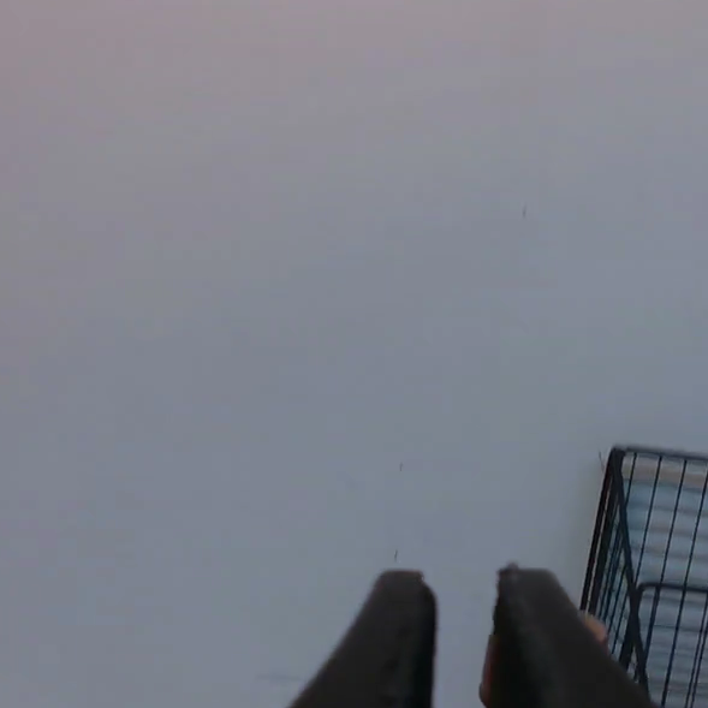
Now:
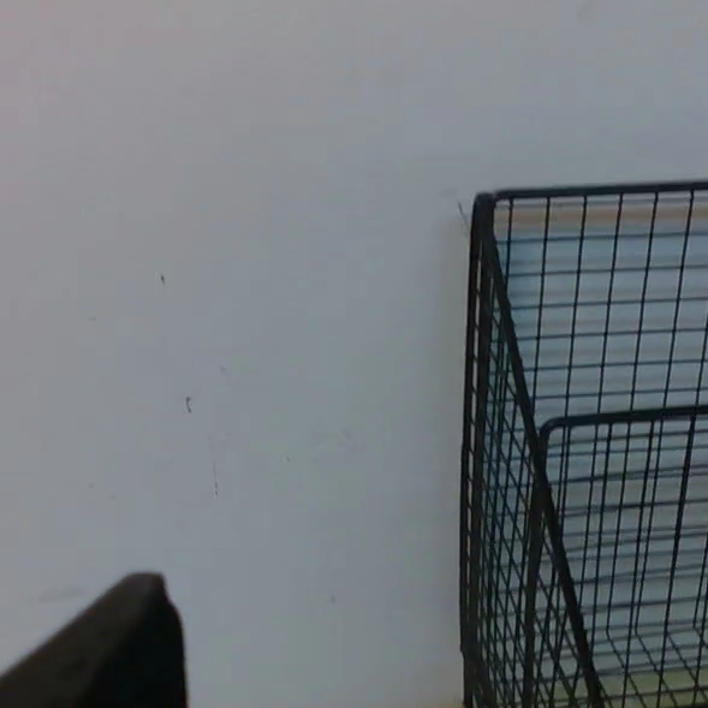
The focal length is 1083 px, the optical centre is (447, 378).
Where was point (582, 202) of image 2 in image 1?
[682, 465]
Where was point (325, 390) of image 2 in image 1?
[490, 564]
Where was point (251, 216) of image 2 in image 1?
[468, 436]
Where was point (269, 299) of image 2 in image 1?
[468, 492]
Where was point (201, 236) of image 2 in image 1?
[435, 443]
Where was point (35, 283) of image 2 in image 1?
[330, 456]
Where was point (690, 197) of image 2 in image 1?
out of view
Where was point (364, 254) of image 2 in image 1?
[533, 473]
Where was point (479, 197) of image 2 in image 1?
[613, 449]
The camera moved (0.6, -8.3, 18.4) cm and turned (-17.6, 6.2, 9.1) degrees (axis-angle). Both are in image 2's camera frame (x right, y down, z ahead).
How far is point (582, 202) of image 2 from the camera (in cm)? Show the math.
In image 1: (682, 465)
Lens distortion: small
With the camera's turn undone = (682, 465) rotated by (17.6, -6.2, -9.1) degrees = (550, 100)
Disparity in y = 100 - 202 = -102 px
Pixels from centre = 100 - 378 = -278 px
Depth = (focal length * move down - pixels from centre * move ahead) / disparity = (1083 * (-8.3) - (-278) * 18.4) / (-102) = (-8988.9 - (-5115.2)) / (-102) = -3873.7 / (-102) = 38.0 cm
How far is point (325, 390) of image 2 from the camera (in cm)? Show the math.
In image 1: (490, 564)
Lens distortion: small
With the camera's turn undone = (490, 564) rotated by (17.6, -6.2, -9.1) degrees = (375, 230)
Disparity in y = 230 - 390 = -160 px
Pixels from centre = 230 - 378 = -148 px
Depth = (focal length * move down - pixels from centre * move ahead) / disparity = (1083 * (-8.3) - (-148) * 18.4) / (-160) = (-8988.9 - (-2723.2)) / (-160) = -6265.7 / (-160) = 39.2 cm
